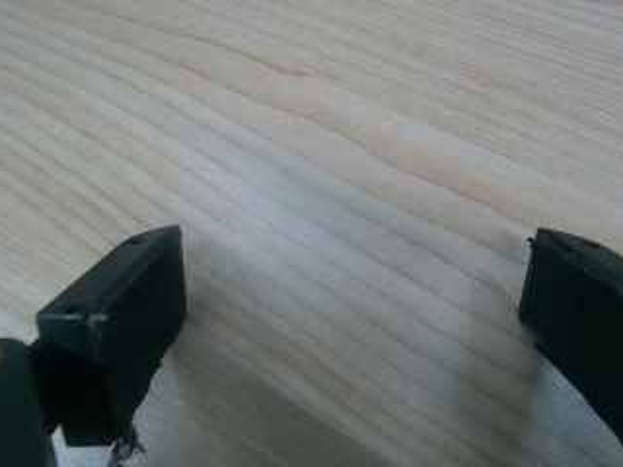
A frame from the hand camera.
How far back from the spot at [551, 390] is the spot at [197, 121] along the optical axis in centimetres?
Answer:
About 4.7 cm.
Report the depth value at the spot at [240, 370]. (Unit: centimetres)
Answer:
About 9.5 cm.
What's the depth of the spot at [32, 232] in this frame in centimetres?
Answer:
About 12.1 cm.
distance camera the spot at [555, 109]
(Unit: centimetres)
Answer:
About 14.1 cm.
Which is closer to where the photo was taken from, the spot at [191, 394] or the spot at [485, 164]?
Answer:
The spot at [191, 394].
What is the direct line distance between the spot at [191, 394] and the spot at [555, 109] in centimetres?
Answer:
About 14.1 cm.
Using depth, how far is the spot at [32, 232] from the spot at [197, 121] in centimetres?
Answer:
About 5.9 cm.
